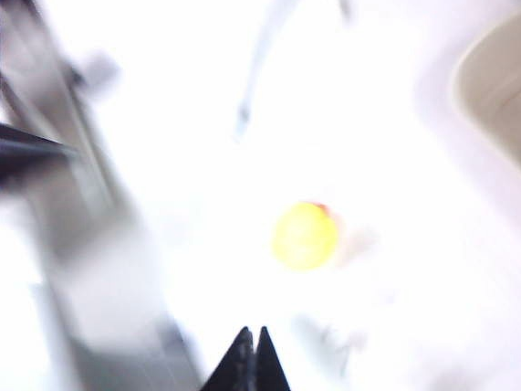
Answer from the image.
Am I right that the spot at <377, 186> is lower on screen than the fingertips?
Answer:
no
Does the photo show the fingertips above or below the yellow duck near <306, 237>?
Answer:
below
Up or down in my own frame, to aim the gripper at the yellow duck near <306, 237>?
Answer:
down
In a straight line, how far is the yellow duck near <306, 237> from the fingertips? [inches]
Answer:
approx 7.8 inches
